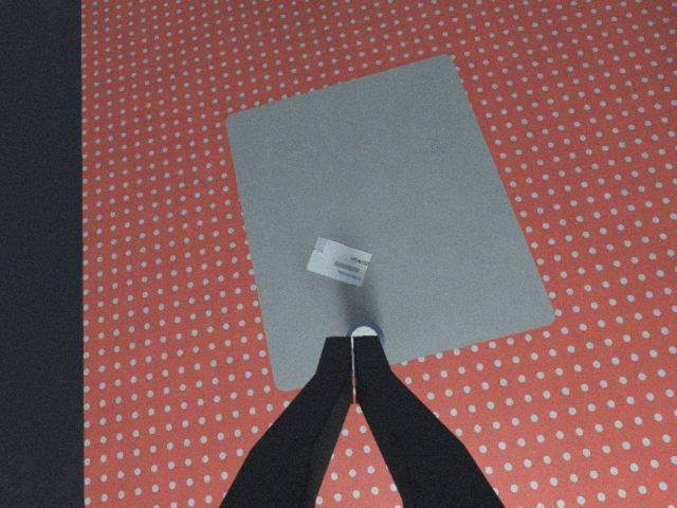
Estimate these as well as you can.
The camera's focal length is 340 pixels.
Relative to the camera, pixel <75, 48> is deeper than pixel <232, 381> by 117.9 cm.
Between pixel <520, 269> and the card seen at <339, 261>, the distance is 25.9 cm.
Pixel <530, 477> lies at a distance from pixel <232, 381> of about 40.8 cm.
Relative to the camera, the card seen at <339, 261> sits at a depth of 51.2 cm.
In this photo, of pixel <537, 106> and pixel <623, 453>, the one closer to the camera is pixel <623, 453>.
